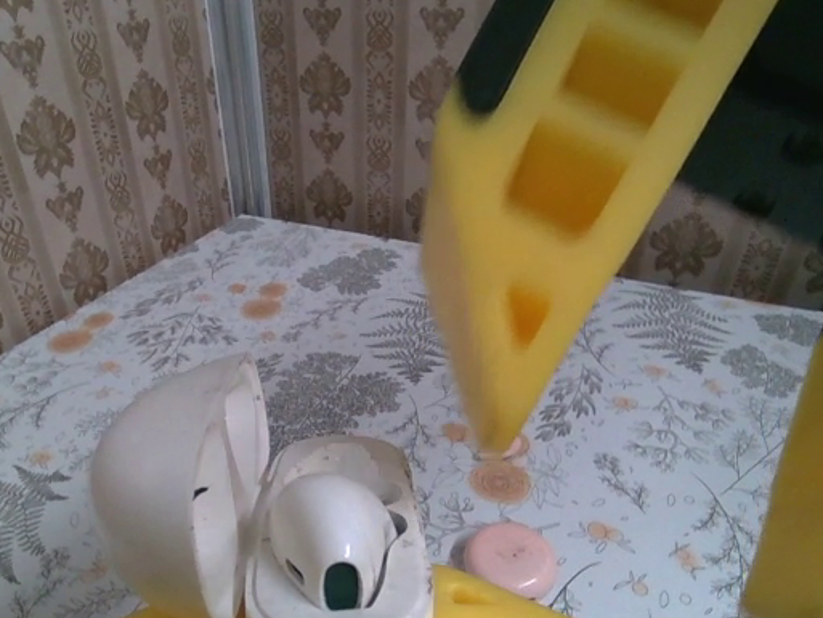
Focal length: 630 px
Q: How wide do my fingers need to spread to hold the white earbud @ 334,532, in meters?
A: About 0.014 meters.
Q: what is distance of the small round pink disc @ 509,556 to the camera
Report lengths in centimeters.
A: About 33.6 centimeters.
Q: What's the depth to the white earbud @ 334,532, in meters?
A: About 0.064 meters.
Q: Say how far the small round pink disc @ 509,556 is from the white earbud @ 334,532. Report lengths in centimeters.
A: About 30.1 centimeters.
